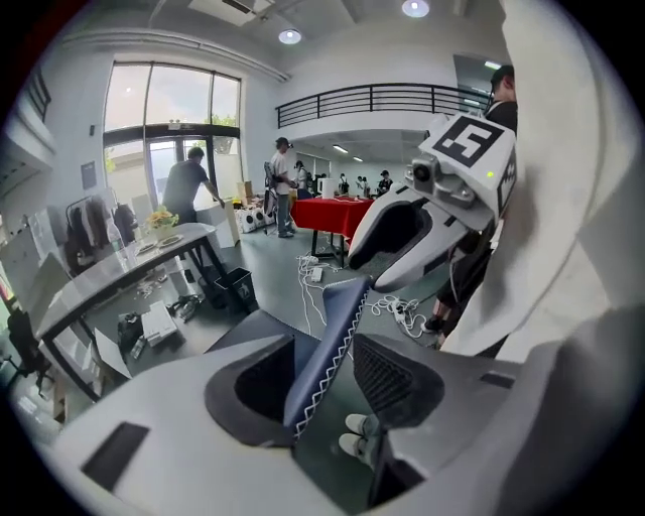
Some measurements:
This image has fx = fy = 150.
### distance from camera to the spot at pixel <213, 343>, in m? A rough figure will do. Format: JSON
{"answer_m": 0.9}

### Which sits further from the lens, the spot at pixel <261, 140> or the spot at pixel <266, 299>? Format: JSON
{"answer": "spot at pixel <261, 140>"}

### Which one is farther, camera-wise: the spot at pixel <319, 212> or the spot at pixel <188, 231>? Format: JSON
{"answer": "spot at pixel <319, 212>"}

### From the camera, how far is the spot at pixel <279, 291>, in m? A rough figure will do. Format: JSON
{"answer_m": 1.4}

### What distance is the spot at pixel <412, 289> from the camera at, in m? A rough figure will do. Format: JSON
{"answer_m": 1.4}

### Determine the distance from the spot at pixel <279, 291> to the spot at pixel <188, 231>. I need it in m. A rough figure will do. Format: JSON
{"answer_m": 0.9}

